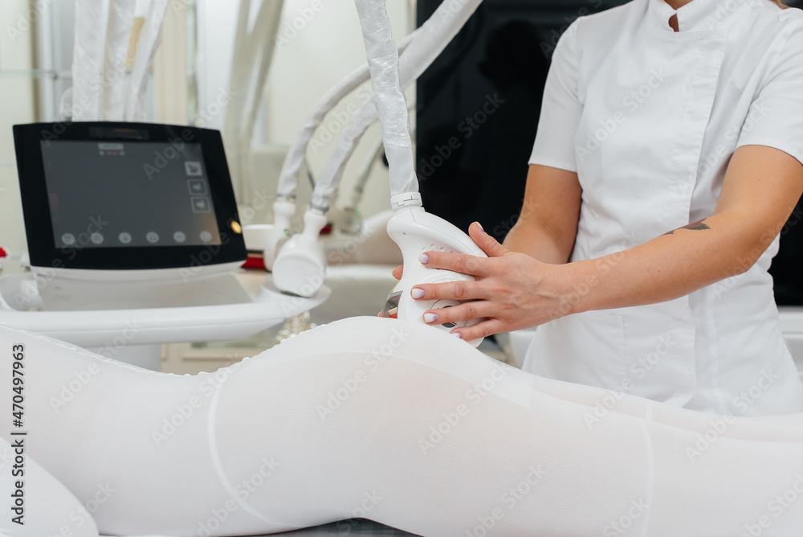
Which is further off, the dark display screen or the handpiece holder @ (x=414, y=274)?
The dark display screen
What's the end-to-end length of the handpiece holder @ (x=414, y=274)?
0.16 meters
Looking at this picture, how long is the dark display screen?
0.27 meters
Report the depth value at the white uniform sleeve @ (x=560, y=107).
1.49 meters
